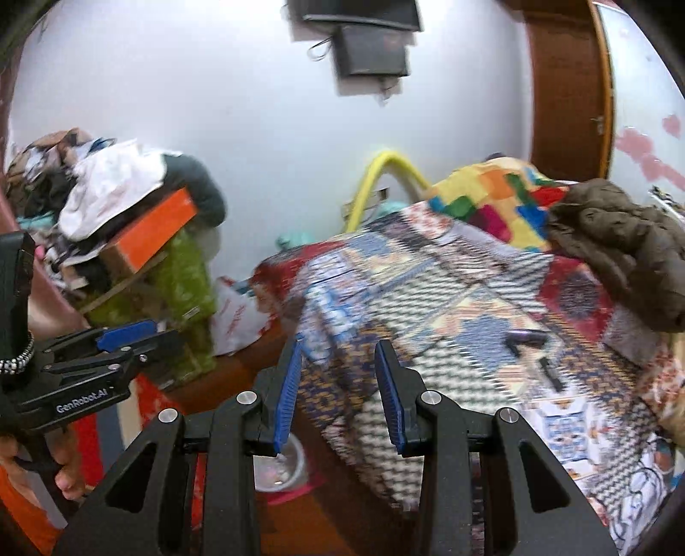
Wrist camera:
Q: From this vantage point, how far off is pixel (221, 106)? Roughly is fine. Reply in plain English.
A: The distance between the lens and pixel (221, 106) is 831 mm.
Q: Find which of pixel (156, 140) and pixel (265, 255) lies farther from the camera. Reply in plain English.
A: Of pixel (156, 140) and pixel (265, 255), the more distant from the viewpoint is pixel (265, 255).
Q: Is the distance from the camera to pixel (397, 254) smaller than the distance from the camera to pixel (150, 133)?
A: Yes
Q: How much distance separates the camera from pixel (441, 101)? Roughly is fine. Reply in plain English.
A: The camera sees pixel (441, 101) at a depth of 1300 mm.
